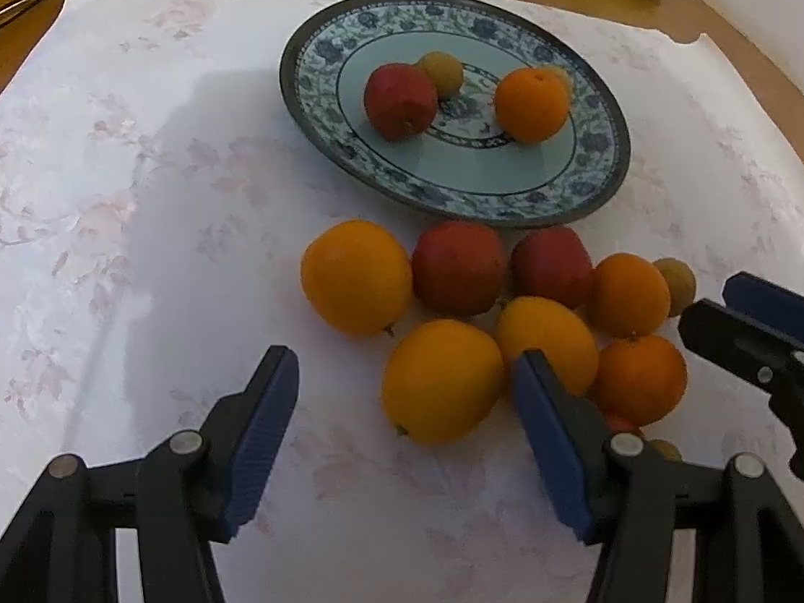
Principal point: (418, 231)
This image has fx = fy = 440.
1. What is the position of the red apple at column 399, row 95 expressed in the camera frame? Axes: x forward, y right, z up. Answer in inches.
[6.7, 0.0, 2.3]
